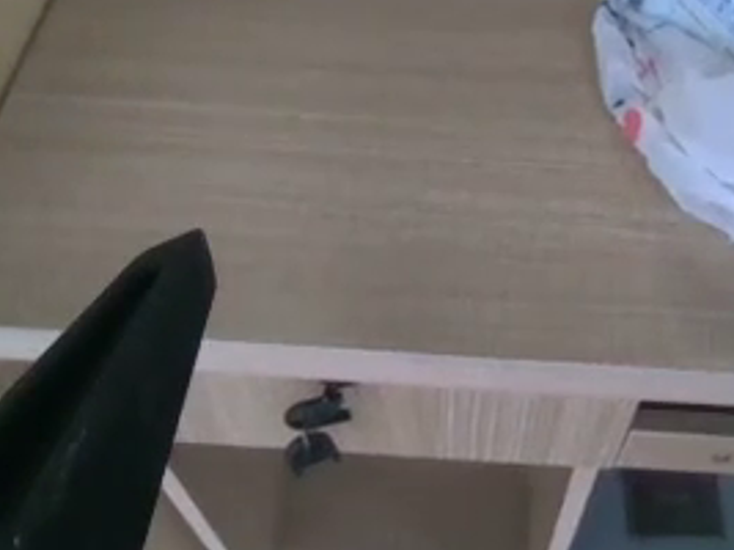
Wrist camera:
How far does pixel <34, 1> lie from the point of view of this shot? 20 inches
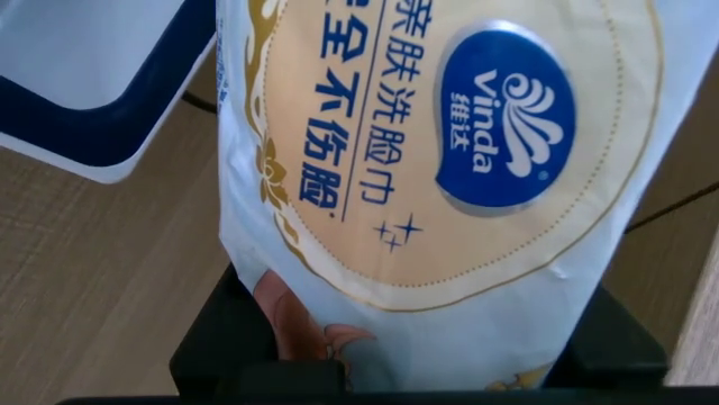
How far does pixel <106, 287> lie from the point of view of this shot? 7 inches
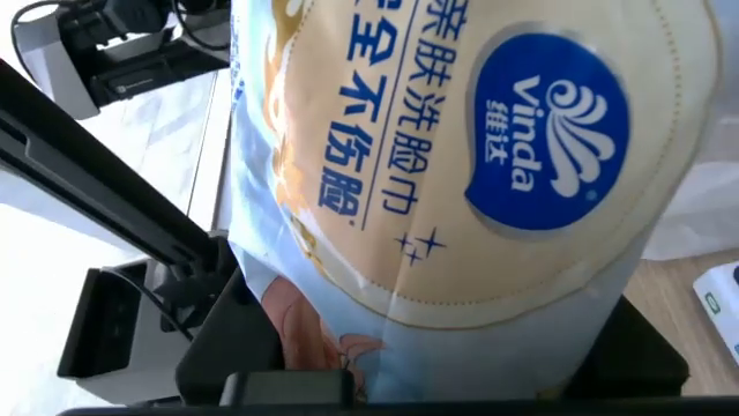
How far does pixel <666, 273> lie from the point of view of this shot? 15 inches
